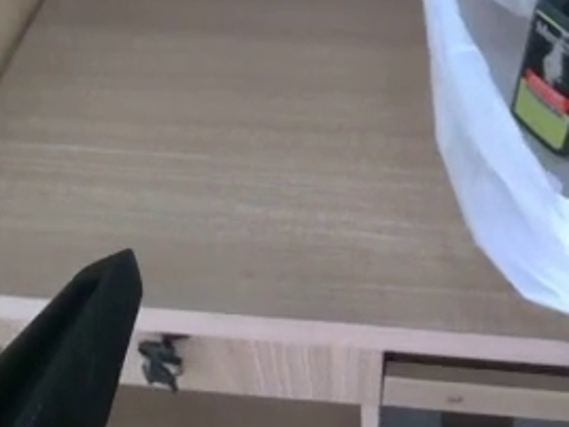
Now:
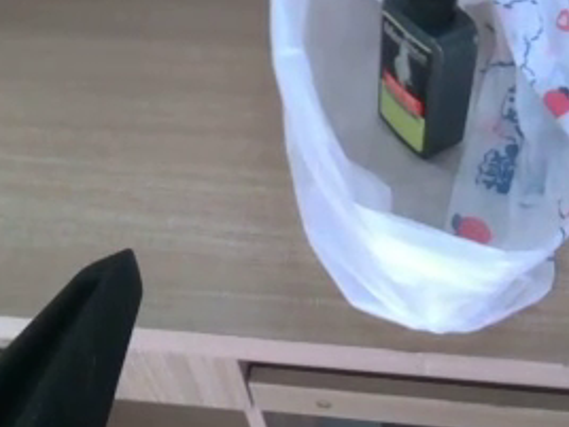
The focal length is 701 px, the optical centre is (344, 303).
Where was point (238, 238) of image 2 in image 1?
[391, 233]
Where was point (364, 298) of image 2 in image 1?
[536, 289]
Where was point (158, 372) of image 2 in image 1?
[295, 366]
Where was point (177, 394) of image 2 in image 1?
[306, 389]
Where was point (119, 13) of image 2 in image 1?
[238, 14]
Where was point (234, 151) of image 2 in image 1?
[373, 149]
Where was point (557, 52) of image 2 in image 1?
out of view
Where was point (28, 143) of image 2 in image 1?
[168, 140]
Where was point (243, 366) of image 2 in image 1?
[384, 359]
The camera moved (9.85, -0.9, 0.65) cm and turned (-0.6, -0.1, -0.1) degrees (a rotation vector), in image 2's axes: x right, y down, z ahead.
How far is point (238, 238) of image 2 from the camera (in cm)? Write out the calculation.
Match in image 1: (391, 233)
Lens distortion: small
With the camera's turn undone = (391, 233) rotated by (0.6, 0.1, 0.1) degrees = (392, 226)
Parallax in x = 392 − 238 = 154 px
Pixels from centre = 392 − 344 = 48 px
Depth = (focal length × move right − pixels from centre × move ahead) / parallax = (701 × 9.85 − 48 × 0.65) / 154 = (6904.85 − 31.2) / 154 = 6873.65 / 154 = 44.6 cm
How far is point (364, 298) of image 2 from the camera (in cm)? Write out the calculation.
Match in image 1: (536, 289)
Lens distortion: small
With the camera's turn undone = (536, 289) rotated by (0.6, 0.1, 0.1) degrees = (537, 282)
Parallax in x = 537 − 364 = 173 px
Pixels from centre = 537 − 344 = 193 px
Depth = (focal length × move right − pixels from centre × move ahead) / parallax = (701 × 9.85 − 193 × 0.65) / 173 = (6904.85 − 125.45) / 173 = 6779.4 / 173 = 39.2 cm
